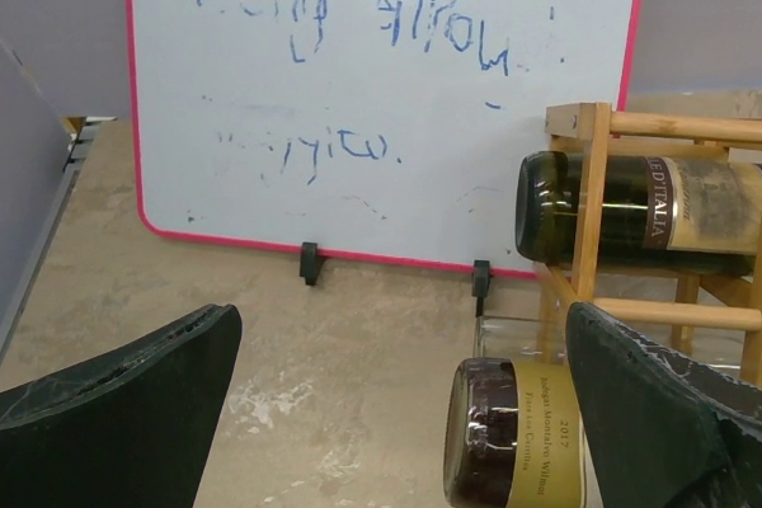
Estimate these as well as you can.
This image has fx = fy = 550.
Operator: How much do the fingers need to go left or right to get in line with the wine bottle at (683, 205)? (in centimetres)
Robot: Roughly 15.9 centimetres right for the wine bottle at (683, 205).
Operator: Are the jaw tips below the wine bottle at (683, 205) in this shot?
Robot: Yes.
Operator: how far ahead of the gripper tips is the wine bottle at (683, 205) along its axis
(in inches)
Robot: Roughly 5.7 inches.
